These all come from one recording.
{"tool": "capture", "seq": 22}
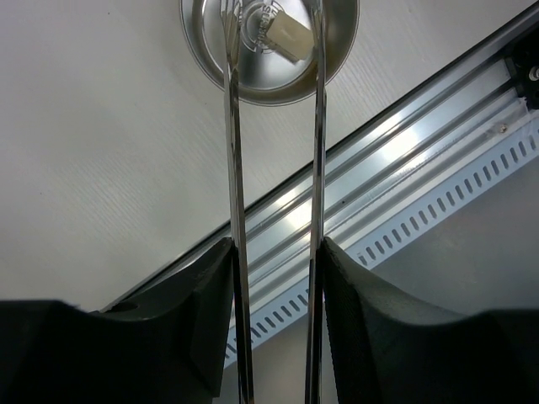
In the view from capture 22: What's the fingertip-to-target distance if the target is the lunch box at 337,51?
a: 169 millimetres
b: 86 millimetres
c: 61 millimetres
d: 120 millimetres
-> a
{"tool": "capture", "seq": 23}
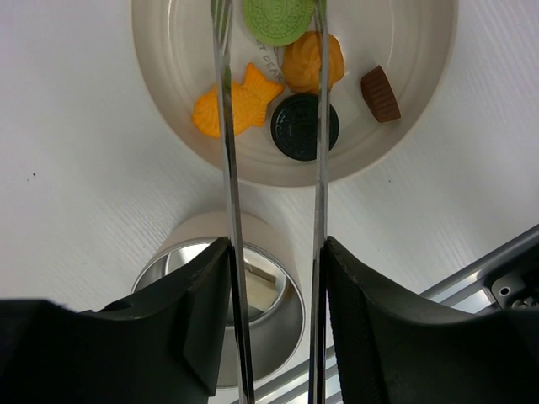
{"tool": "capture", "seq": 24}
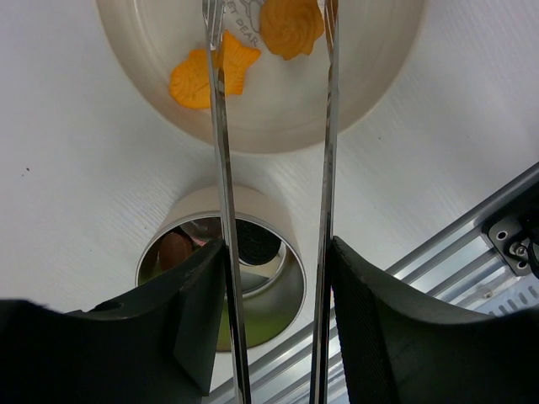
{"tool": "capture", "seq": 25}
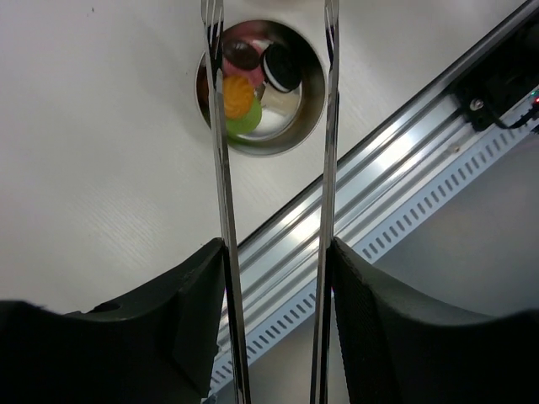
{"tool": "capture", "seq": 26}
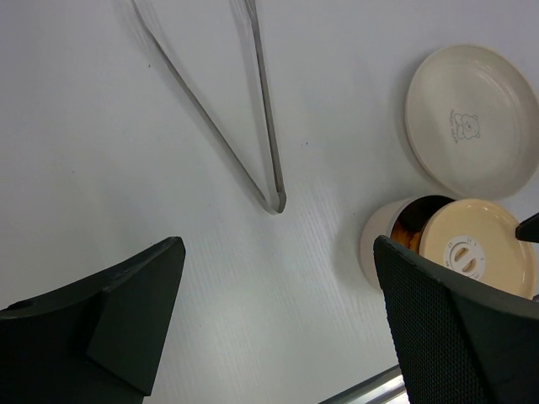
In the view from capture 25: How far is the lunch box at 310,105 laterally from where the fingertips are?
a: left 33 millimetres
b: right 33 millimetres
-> b
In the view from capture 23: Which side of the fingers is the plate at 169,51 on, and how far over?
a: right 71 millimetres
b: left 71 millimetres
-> b
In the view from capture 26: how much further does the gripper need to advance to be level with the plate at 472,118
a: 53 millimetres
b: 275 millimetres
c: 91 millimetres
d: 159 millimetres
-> b
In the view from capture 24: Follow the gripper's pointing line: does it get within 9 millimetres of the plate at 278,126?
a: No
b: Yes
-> a
